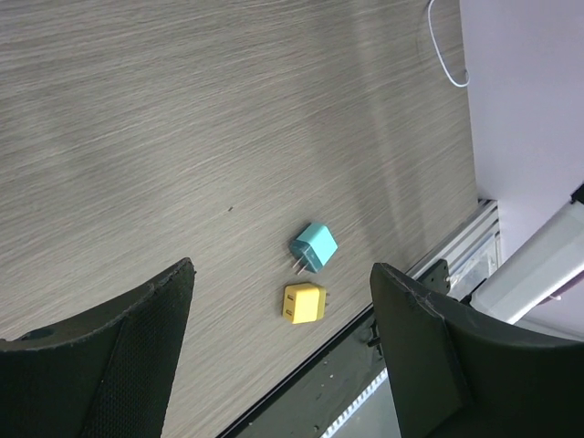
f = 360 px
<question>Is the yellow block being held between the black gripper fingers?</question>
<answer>No, the yellow block is resting on the tabletop.</answer>
<question>Of the spot at (70, 100) and the yellow cube seen at (303, 304), which lies nearer to the camera?</question>
<answer>the spot at (70, 100)</answer>
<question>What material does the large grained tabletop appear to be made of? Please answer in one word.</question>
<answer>Wood</answer>
<question>What's the depth to the spot at (190, 404)? Round it. Say it as you would aloud.</question>
<answer>thirty-seven centimetres</answer>
<question>Of the two, the spot at (295, 420) and the spot at (194, 106), which one is farther back?</question>
<answer>the spot at (295, 420)</answer>
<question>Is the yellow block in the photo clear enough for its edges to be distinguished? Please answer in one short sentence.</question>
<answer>Yes, the block is in reasonably clear focus and its edges can be distinguished.</answer>
<question>depth from camera for the teal cube seen at (315, 247)
Round it. Say it as you would aloud.</question>
<answer>forty-one centimetres</answer>
